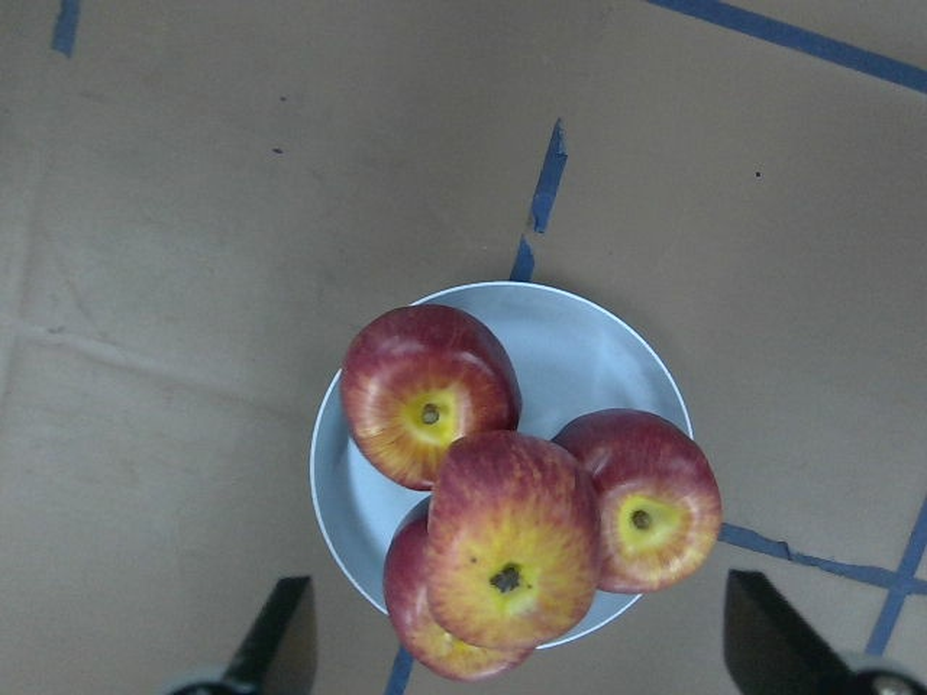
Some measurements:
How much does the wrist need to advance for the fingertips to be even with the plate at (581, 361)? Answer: Approximately 17.2 cm
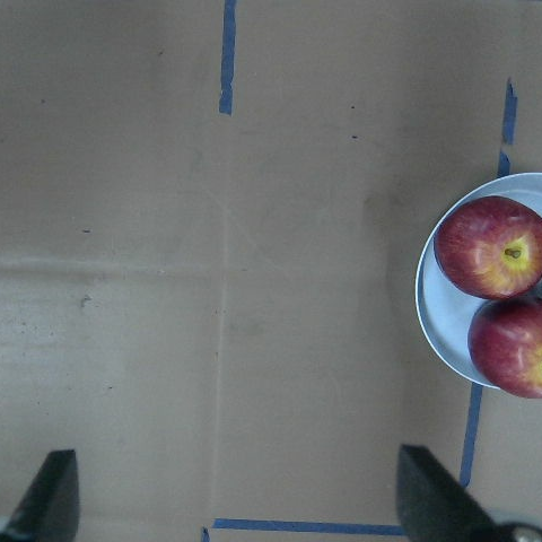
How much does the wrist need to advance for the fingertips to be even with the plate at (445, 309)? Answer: Approximately 29.5 cm
